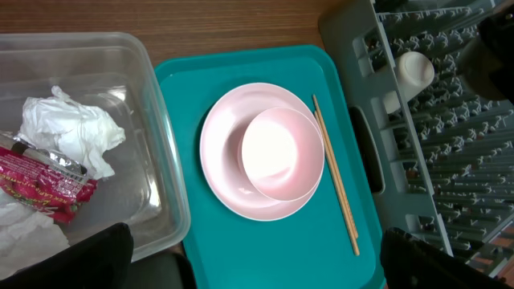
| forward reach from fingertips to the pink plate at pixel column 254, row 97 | 28.5 cm |
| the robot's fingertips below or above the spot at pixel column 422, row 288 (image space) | Above |
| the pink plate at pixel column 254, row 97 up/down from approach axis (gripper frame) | 2.9 cm down |
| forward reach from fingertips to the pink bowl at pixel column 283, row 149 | 26.5 cm |
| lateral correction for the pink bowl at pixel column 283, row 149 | Right |
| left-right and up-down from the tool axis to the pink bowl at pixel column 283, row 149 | 3.7 cm right, 10.0 cm down |
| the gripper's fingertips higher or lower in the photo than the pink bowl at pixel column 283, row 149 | Lower |
